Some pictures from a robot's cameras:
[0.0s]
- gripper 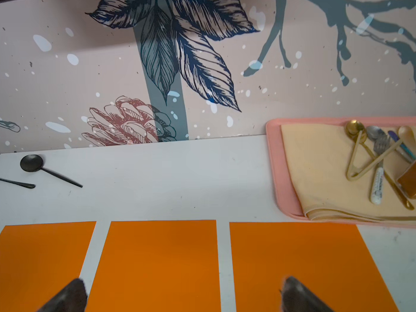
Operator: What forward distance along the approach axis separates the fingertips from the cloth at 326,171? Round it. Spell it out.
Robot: thirty centimetres
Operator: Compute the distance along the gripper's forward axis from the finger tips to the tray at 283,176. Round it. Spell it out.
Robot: thirty centimetres
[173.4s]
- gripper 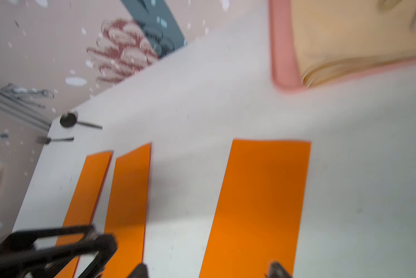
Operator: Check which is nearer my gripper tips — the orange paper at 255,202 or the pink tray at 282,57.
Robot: the orange paper
